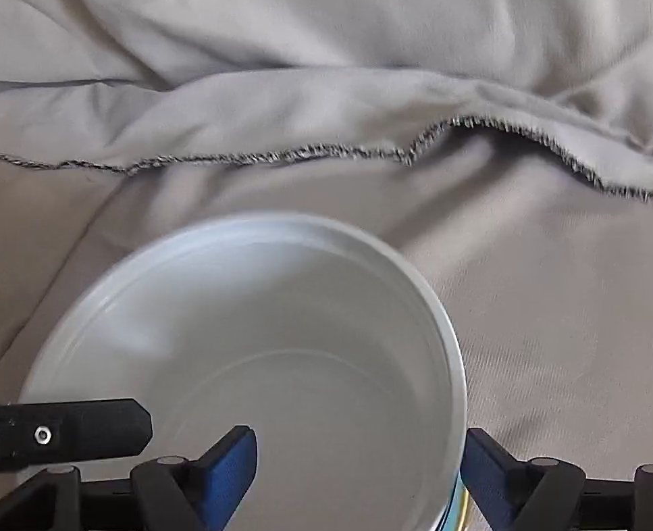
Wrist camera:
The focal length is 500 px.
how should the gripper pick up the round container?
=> pinch it gently by the rim
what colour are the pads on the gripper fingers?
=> they're dark blue.
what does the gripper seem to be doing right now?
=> it looks like it's grasping a round container by its side, or about to let it go.
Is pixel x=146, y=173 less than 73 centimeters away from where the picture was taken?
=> Yes.
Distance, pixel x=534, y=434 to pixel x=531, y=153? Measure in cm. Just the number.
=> 23.3
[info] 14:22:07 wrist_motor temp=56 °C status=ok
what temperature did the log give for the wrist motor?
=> 56 °C
